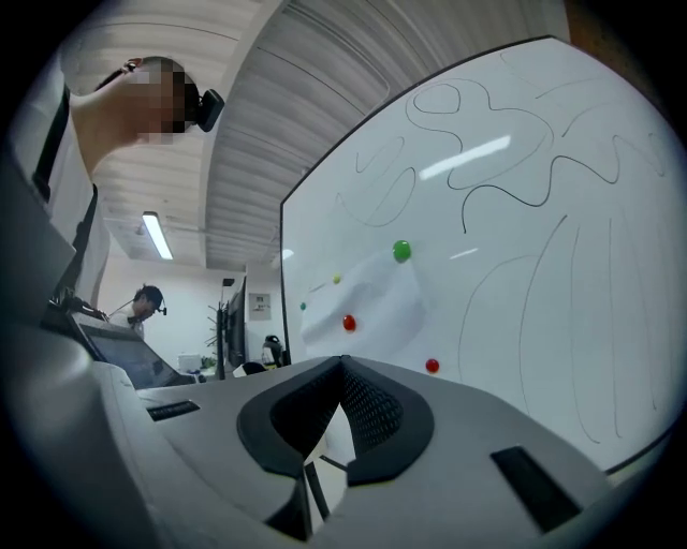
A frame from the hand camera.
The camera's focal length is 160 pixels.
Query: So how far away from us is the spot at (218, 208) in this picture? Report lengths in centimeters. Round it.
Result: 191 cm
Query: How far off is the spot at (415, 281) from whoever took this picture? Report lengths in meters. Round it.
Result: 0.25 m
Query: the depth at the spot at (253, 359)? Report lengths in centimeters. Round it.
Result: 277 cm
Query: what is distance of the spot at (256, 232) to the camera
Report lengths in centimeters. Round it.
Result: 263 cm
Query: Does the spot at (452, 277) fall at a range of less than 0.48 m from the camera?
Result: yep
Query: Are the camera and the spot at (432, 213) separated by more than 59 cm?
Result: nope
